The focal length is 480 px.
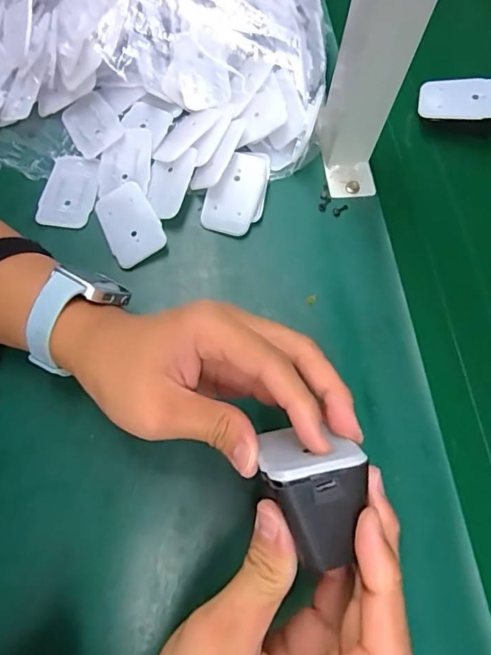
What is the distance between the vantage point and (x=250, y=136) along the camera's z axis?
388 millimetres

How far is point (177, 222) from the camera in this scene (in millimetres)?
389

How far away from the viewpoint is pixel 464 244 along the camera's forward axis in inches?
15.83

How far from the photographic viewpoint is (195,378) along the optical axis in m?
0.259

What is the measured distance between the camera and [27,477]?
0.349m

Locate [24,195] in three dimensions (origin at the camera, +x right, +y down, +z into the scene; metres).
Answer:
(-0.190, -0.116, 0.394)

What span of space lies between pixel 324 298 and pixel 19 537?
25.4cm

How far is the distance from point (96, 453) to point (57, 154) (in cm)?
25.1

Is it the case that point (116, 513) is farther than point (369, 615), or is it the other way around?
point (116, 513)

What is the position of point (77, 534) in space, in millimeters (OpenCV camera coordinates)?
(-107, 124, 340)

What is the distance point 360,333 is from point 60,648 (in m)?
0.260

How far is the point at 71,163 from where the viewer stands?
399 millimetres

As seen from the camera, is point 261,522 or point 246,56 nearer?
point 261,522

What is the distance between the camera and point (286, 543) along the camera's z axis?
23.6 centimetres

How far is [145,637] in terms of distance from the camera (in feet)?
1.045

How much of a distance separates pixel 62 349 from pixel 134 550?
0.136 m

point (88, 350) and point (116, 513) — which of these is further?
point (116, 513)

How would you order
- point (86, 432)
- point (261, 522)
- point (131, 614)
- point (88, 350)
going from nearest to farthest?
point (261, 522) → point (88, 350) → point (131, 614) → point (86, 432)

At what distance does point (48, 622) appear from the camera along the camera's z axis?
1.056ft

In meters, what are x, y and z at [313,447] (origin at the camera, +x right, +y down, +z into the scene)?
(0.030, 0.049, 0.228)

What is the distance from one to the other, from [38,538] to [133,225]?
0.712 ft

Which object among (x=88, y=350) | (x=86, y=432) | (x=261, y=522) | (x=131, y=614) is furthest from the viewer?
(x=86, y=432)

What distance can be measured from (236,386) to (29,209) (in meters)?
0.238
